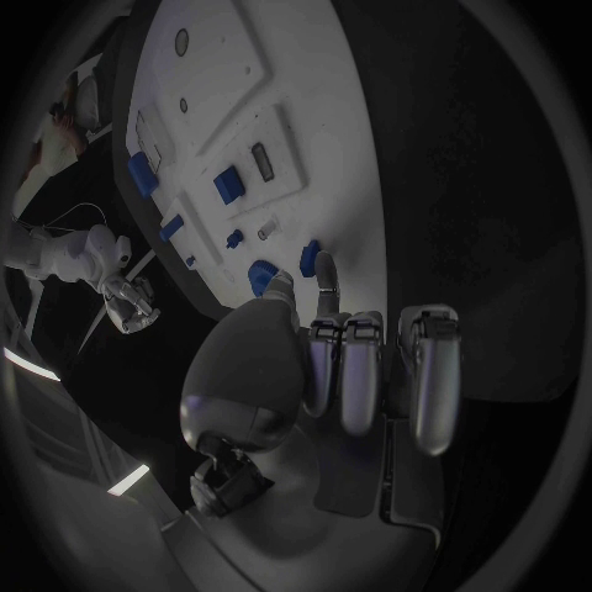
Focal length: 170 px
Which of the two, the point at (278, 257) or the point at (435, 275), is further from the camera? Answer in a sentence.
The point at (278, 257) sits farther back.
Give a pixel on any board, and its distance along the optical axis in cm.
(308, 110), 8 centimeters
